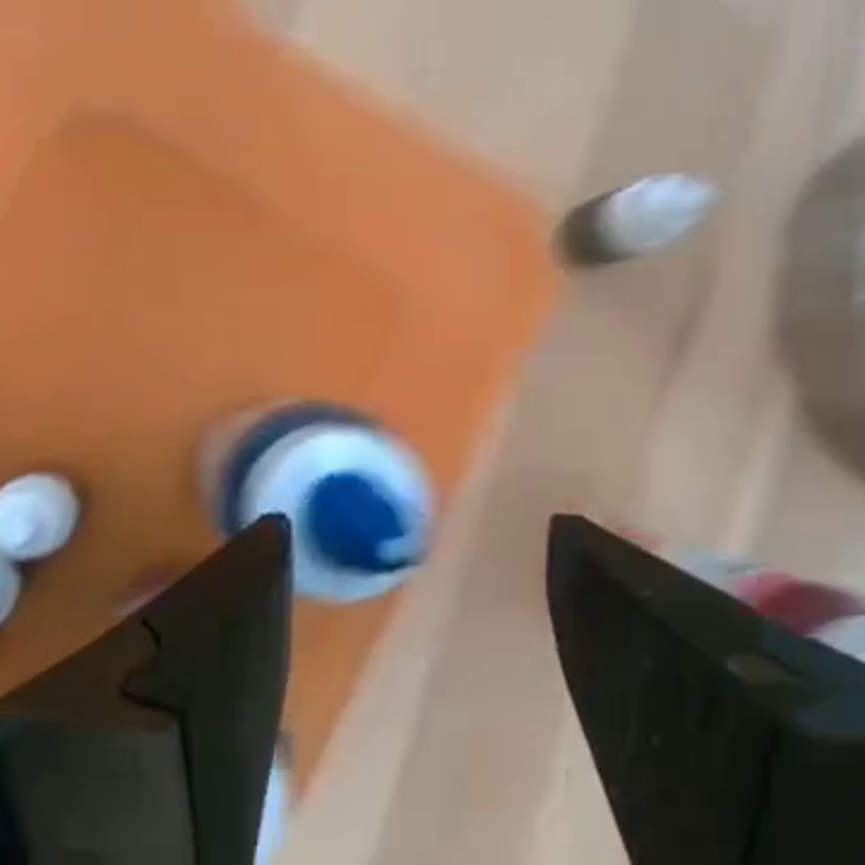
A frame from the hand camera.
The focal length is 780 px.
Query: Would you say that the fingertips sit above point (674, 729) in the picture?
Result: yes
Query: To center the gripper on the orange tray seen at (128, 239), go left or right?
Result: left
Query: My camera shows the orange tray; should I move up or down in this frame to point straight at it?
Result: up
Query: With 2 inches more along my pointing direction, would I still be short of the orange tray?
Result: yes
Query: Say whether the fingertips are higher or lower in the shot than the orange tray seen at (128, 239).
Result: lower
